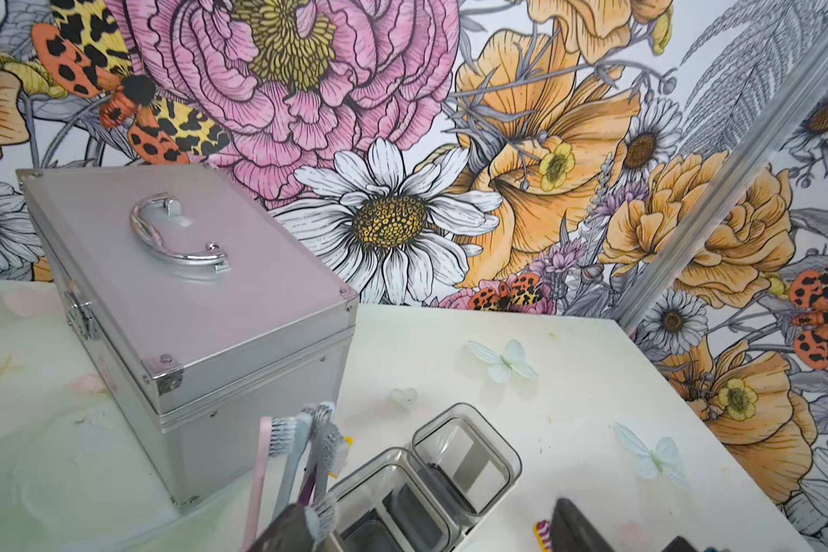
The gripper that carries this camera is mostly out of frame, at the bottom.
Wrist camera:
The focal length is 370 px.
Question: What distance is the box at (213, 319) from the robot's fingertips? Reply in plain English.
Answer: Approximately 22.3 centimetres.

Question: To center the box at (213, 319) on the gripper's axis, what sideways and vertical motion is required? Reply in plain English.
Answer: It's 15.0 centimetres to the left and 2.7 centimetres down in the gripper's frame.

